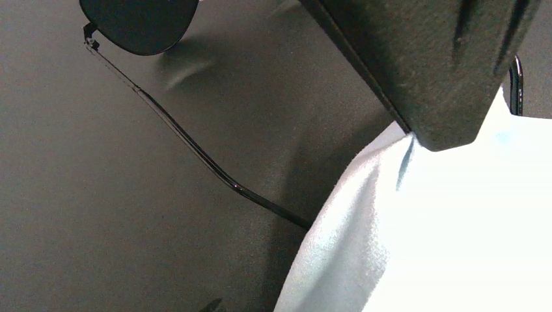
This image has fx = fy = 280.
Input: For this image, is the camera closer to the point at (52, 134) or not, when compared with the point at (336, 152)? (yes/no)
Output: No
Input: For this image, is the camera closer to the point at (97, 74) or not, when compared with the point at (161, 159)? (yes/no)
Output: No
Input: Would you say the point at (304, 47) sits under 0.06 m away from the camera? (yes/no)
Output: No
